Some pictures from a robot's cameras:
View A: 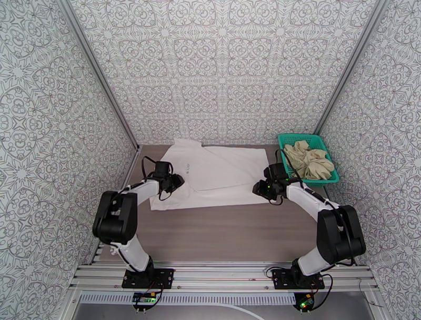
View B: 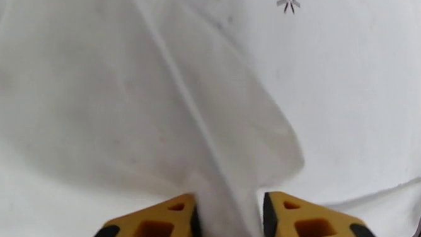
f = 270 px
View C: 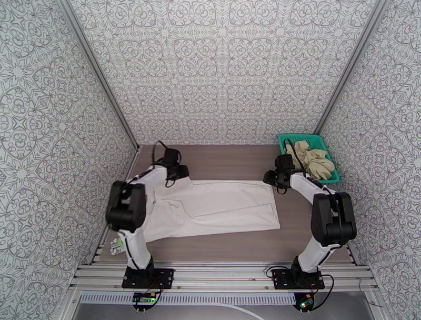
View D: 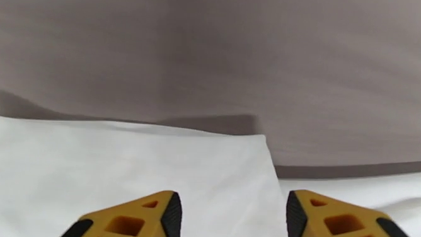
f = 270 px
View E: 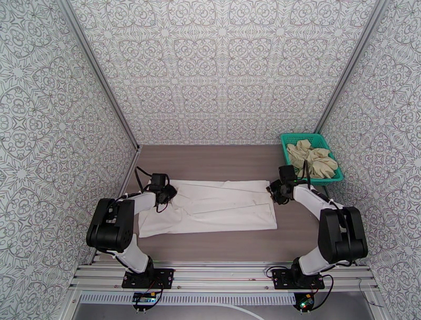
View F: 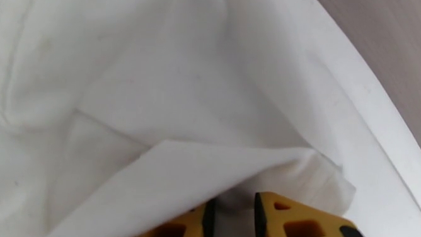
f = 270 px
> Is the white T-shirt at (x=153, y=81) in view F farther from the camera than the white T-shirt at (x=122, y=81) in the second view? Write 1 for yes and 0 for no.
0
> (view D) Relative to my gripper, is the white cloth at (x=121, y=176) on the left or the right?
Left
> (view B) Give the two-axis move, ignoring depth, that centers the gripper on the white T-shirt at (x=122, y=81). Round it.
5 centimeters to the left and 3 centimeters up
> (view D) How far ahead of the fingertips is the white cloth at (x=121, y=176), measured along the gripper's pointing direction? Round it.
3 centimeters
